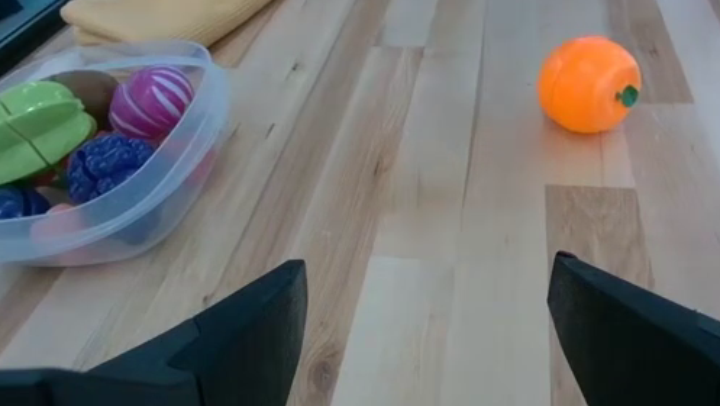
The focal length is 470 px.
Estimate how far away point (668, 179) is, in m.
0.258
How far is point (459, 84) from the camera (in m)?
0.343
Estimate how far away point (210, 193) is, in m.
0.300
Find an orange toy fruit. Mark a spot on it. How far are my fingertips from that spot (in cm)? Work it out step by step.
Where the fingertips would meet: pixel (424, 279), depth ≈ 11.0 cm
Orange toy fruit: pixel (590, 73), depth ≈ 25.9 cm
Forward = object depth - fingertip depth = 25.9 - 11.0 = 14.9 cm
Right of the fingertips ≈ 10.6 cm
Down from the fingertips ≈ -8.8 cm
Distance = √(forward² + right² + down²) = √(14.9² + 10.6² + (-8.8)²) = 20.3 cm
